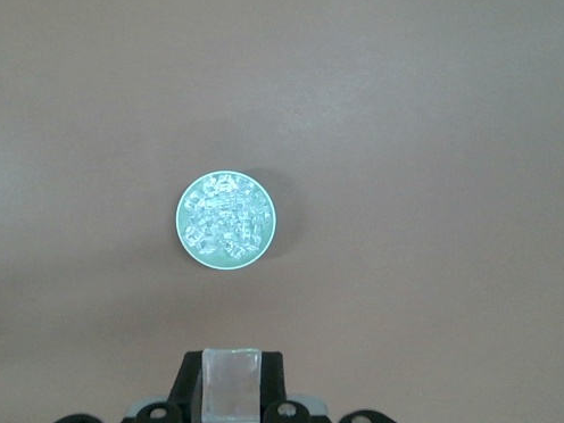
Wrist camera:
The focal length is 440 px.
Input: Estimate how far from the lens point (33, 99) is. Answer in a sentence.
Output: Relative to the camera, point (33, 99) sits at a depth of 61.0cm.
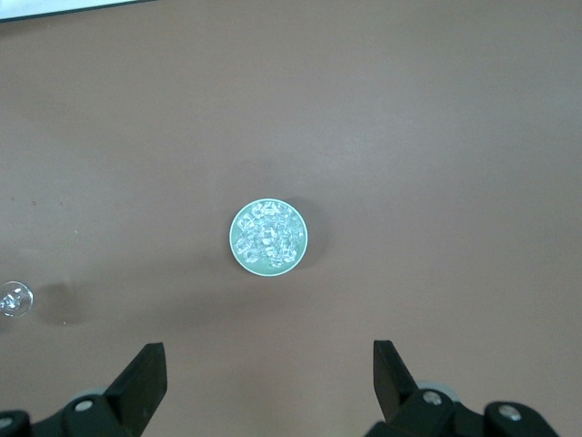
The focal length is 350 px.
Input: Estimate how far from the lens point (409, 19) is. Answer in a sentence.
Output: Relative to the camera, point (409, 19) sits at a depth of 62.5cm.
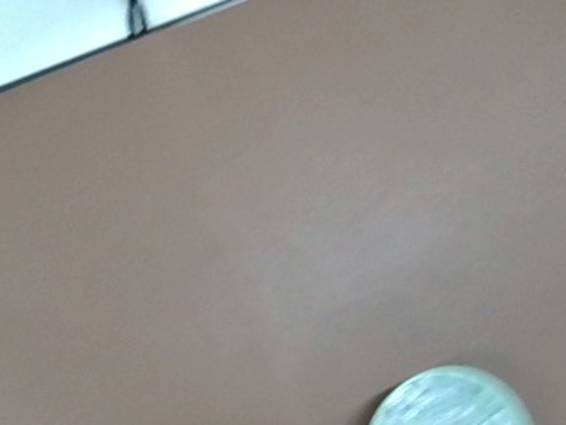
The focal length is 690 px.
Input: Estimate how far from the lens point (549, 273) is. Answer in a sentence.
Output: Relative to the camera, point (549, 273) sits at a depth of 62.5cm.
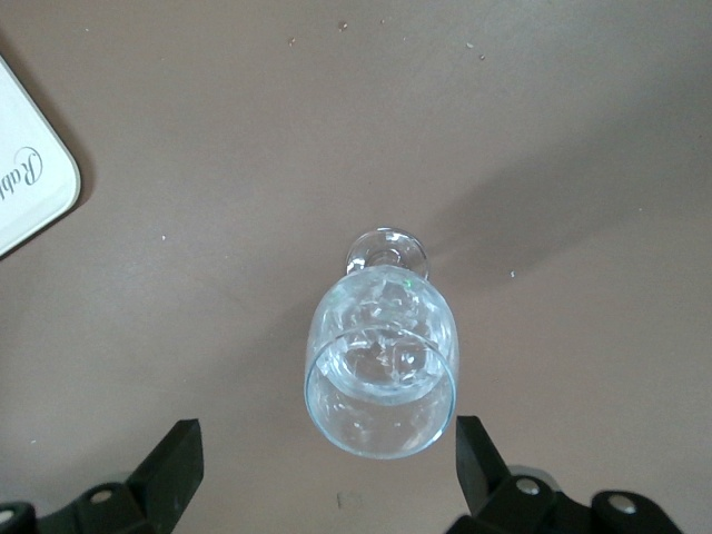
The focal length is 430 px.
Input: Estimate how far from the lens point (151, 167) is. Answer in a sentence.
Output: Relative to the camera, point (151, 167) sits at a depth of 35.6cm.
